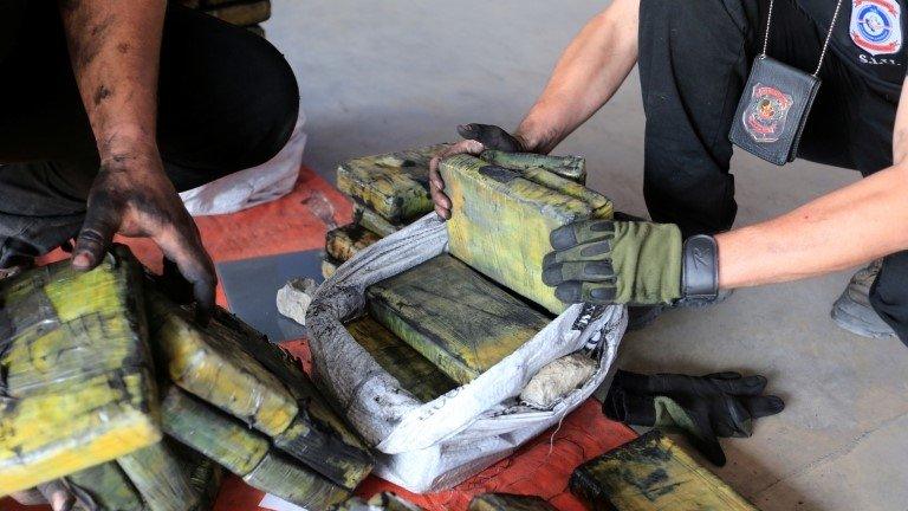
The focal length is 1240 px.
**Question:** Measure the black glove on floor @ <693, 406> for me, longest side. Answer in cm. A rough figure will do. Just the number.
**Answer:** 23

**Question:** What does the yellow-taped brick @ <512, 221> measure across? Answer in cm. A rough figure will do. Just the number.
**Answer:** 17

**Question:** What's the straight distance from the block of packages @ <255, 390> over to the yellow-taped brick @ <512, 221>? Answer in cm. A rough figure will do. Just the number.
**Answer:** 42

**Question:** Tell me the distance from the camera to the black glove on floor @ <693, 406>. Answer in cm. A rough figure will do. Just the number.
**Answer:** 162

